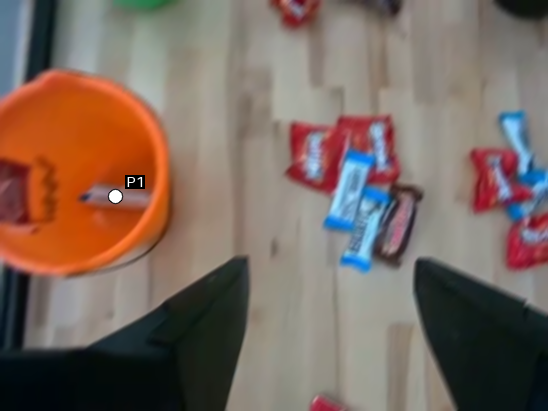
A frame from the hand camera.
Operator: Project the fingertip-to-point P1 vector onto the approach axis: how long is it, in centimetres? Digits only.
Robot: 28.8
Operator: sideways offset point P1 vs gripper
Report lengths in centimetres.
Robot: 21.5 left
